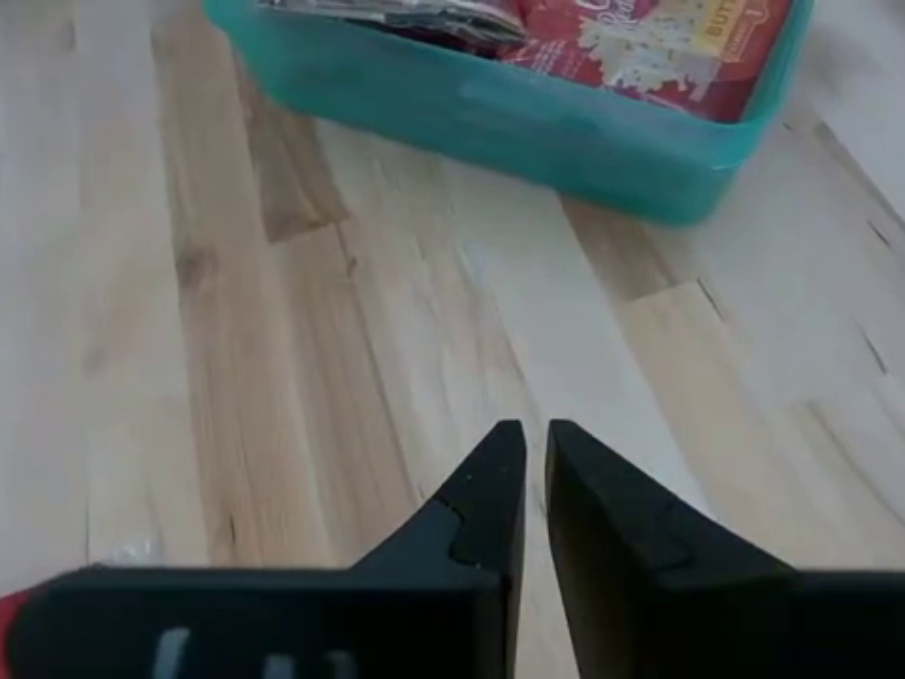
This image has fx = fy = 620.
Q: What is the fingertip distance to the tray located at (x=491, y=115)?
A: Approximately 186 millimetres.
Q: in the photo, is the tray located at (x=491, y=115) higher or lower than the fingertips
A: Higher.
